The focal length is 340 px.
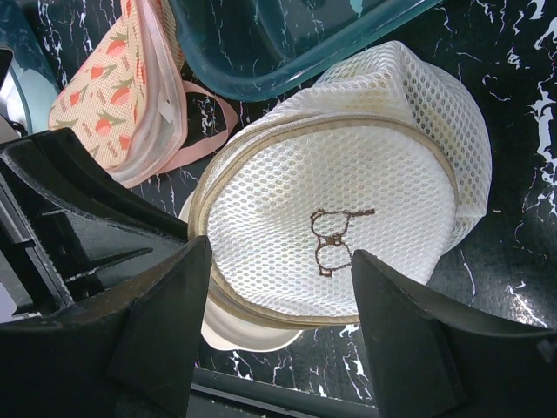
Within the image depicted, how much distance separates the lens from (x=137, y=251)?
19.5cm

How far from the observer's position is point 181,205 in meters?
0.419

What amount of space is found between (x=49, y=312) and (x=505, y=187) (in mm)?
294

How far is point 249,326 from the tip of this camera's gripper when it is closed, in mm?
249

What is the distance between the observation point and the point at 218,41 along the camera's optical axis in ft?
1.135

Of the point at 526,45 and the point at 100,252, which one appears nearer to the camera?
the point at 100,252

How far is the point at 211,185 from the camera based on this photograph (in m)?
0.178

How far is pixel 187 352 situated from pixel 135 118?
32.0 centimetres

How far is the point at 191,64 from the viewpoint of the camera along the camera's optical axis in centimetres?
25.9

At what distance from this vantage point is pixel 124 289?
91 mm

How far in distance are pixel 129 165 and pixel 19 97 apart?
261 mm

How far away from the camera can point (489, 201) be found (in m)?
0.240

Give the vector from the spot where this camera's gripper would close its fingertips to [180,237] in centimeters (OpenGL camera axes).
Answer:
(-6.1, 0.4, -6.1)

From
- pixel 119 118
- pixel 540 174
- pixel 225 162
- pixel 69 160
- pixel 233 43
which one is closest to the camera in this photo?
pixel 225 162

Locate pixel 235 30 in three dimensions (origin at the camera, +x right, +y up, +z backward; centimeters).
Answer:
(-4.6, 18.0, -33.3)

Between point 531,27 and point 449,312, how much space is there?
0.227 metres

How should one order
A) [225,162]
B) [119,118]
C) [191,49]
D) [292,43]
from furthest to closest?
1. [119,118]
2. [292,43]
3. [191,49]
4. [225,162]

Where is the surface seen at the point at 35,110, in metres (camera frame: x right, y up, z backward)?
(-0.373, 0.155, -0.509)

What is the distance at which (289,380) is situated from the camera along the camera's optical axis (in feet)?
1.211

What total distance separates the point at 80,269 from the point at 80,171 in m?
0.058

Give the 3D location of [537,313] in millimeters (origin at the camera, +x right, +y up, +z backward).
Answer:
(178, -70, -234)

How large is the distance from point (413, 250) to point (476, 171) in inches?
2.59

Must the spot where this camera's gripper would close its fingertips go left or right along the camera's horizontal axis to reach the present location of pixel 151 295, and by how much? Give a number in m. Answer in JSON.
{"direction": "left", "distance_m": 0.031}

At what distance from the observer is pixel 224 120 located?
14.15 inches

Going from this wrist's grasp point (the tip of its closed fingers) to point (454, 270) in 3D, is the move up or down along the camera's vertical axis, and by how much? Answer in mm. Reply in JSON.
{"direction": "down", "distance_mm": 25}
